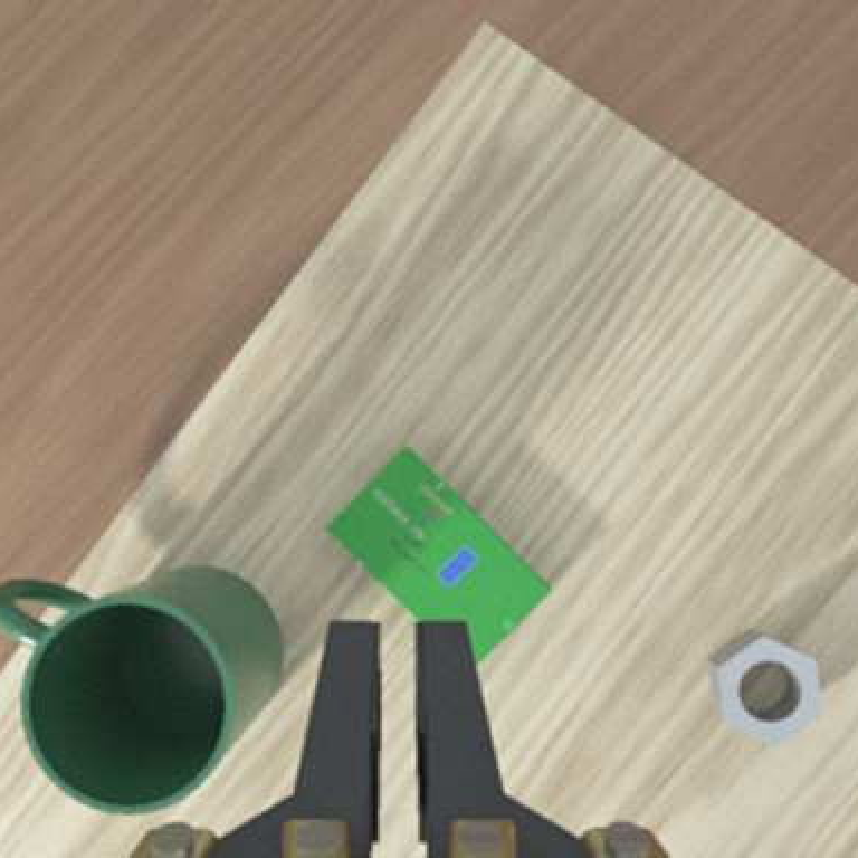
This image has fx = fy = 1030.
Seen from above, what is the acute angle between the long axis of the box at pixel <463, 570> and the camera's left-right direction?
45°
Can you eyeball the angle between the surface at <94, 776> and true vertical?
0°
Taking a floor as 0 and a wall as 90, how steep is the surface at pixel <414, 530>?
0°
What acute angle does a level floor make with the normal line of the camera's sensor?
87°
